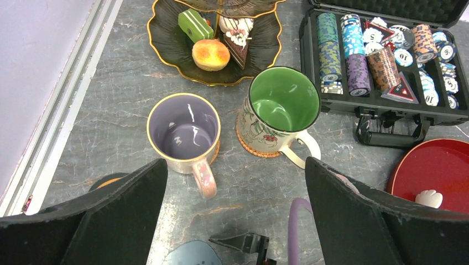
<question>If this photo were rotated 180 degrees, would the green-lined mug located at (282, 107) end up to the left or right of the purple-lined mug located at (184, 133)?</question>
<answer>left</answer>
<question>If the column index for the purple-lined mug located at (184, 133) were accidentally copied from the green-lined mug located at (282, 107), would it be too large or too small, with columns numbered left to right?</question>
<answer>too large</answer>
